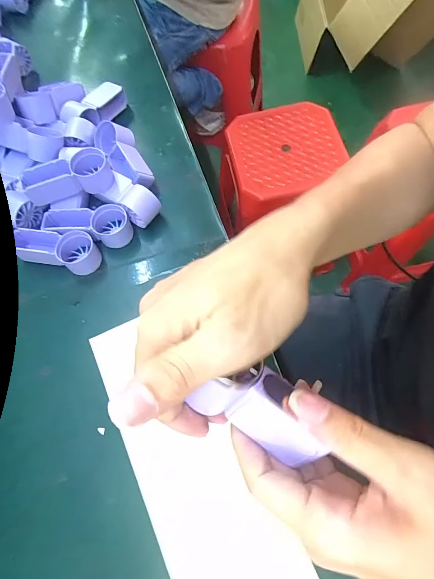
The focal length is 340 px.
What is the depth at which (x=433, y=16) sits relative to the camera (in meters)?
1.201

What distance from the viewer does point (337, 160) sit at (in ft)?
2.682

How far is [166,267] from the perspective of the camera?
0.382m

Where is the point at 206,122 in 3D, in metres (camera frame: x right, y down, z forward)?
(-0.037, -0.607, 1.243)

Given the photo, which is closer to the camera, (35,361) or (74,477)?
(74,477)

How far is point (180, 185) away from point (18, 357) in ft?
0.876

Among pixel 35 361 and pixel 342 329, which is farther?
pixel 342 329

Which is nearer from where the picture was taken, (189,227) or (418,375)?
(418,375)

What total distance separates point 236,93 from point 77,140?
1.004 metres

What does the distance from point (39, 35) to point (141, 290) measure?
0.560m

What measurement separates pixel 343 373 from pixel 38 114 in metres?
0.513

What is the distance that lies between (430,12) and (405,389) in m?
1.425

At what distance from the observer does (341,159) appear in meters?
0.820

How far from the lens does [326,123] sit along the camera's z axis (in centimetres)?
85.8

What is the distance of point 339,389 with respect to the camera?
0.450 m

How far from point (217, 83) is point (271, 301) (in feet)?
3.694

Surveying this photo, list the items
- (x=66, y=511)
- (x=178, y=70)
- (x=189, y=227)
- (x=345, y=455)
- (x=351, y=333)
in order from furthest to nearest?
(x=178, y=70) > (x=351, y=333) > (x=189, y=227) > (x=66, y=511) > (x=345, y=455)

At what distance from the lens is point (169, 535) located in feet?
0.925

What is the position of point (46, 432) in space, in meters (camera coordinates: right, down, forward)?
(-0.161, 0.135, 0.323)

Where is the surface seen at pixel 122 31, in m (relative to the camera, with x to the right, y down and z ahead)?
(-0.160, -0.434, 0.576)

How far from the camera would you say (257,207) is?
2.621 ft

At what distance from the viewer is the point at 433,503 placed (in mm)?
154

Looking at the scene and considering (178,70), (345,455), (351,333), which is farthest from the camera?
(178,70)
